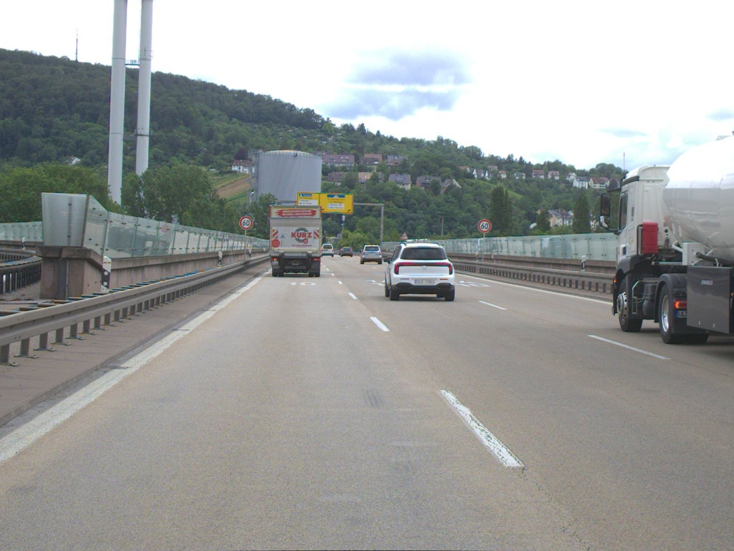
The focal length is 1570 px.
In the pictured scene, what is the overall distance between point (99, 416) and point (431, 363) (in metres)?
7.46

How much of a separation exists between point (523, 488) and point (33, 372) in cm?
832

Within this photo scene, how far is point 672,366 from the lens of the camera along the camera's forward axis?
20.6 metres

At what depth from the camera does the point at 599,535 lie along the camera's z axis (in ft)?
27.5

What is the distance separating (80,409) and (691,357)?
35.6ft

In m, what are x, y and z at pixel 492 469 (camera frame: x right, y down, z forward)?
(0.86, 1.32, 10.78)

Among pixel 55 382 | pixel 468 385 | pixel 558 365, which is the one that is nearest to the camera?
pixel 55 382

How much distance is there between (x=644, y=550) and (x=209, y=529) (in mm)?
2297

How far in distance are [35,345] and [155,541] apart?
37.3ft

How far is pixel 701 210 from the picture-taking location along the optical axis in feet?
82.0

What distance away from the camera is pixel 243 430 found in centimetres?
1294

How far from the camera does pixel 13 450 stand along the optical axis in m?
11.7

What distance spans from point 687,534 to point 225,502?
8.98ft

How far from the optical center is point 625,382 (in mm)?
18125

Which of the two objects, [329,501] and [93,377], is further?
[93,377]

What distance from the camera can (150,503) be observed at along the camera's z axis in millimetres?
9336

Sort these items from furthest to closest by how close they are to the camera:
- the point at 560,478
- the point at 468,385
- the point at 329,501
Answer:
1. the point at 468,385
2. the point at 560,478
3. the point at 329,501

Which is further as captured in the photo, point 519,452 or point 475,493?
point 519,452

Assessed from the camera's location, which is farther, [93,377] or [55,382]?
[93,377]

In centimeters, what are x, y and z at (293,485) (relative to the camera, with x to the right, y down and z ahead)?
(-47, 134, 1013)

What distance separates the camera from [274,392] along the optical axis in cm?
1642

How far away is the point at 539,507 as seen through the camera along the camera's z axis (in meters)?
9.30

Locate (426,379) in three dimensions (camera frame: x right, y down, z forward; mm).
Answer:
(690, 1198, 18212)
